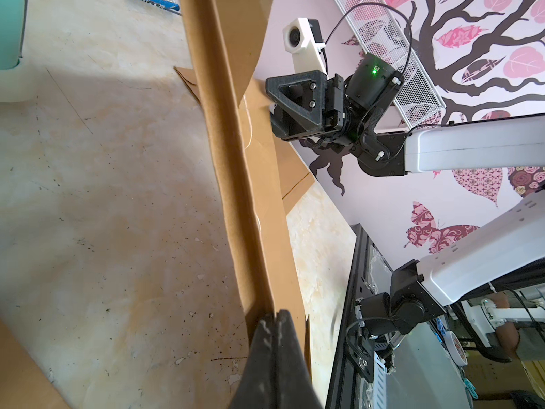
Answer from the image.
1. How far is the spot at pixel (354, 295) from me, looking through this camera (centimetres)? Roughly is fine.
47 cm
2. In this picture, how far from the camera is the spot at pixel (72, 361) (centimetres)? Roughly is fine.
16 cm
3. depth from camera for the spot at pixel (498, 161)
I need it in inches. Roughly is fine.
11 in
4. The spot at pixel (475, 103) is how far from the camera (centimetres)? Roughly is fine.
51 cm
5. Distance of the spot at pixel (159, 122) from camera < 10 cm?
no
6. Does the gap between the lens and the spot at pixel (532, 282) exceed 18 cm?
yes
